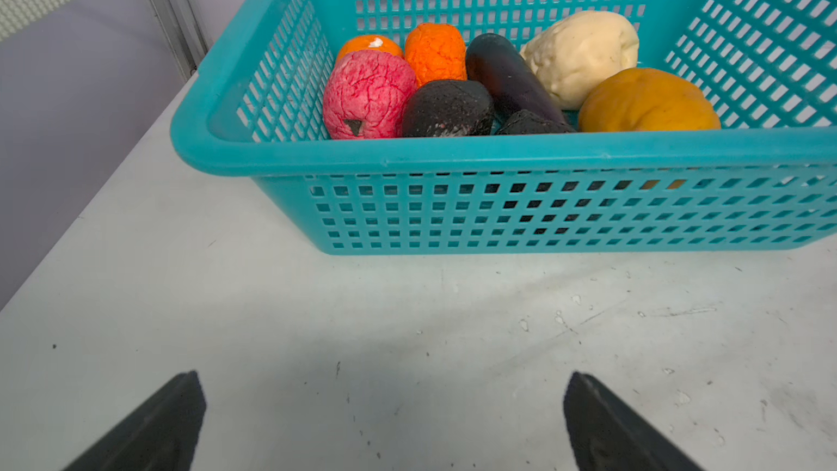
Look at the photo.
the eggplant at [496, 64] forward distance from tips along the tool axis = 234 millimeters.
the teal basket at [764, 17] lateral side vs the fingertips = Right.
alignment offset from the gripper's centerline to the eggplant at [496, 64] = 89 millimeters to the right, 40 millimeters up.
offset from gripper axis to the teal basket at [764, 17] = 246 millimeters to the right, 74 millimeters up.
